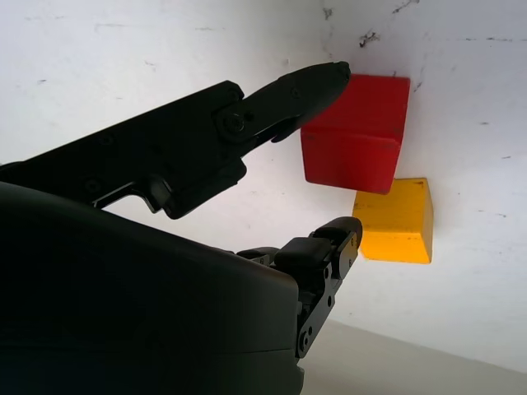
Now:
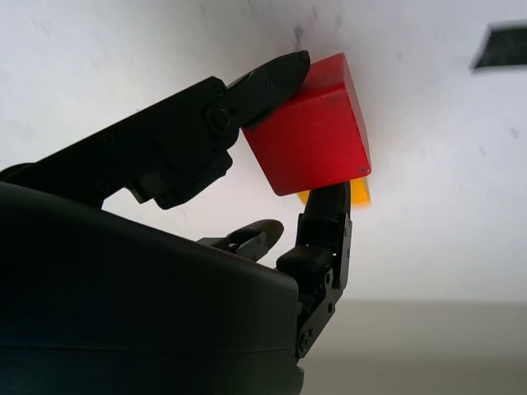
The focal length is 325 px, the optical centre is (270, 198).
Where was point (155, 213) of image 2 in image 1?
[223, 219]
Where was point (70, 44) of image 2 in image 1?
[170, 75]
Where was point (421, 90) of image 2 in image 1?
[503, 148]
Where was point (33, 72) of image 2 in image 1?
[139, 94]
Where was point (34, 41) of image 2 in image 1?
[143, 72]
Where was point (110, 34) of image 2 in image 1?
[203, 70]
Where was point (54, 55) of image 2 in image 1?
[157, 83]
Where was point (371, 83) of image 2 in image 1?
[446, 136]
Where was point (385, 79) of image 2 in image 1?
[462, 134]
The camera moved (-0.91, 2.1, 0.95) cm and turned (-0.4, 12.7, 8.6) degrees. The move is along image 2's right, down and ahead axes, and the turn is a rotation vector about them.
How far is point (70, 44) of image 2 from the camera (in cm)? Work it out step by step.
Same point in image 1: (170, 75)
Lens distortion: small
With the camera's turn undone = (170, 75) rotated by (0.4, -12.7, -8.6) degrees = (63, 83)
Disparity in y = 83 - 44 = 39 px
Pixels from centre = 83 - 198 = -115 px
Depth = (focal length * move down - pixels from centre * move ahead) / disparity = (325 * 2.1 - (-115) * 0.95) / 39 = (682.5 - (-109.25)) / 39 = 791.75 / 39 = 20.3 cm
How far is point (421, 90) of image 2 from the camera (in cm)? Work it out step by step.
Same point in image 1: (503, 148)
Lens distortion: small
With the camera's turn undone = (503, 148) rotated by (0.4, -12.7, -8.6) degrees = (399, 126)
Disparity in y = 126 - 90 = 36 px
Pixels from centre = 126 - 198 = -72 px
Depth = (focal length * move down - pixels from centre * move ahead) / disparity = (325 * 2.1 - (-72) * 0.95) / 36 = (682.5 - (-68.4)) / 36 = 750.9 / 36 = 20.9 cm
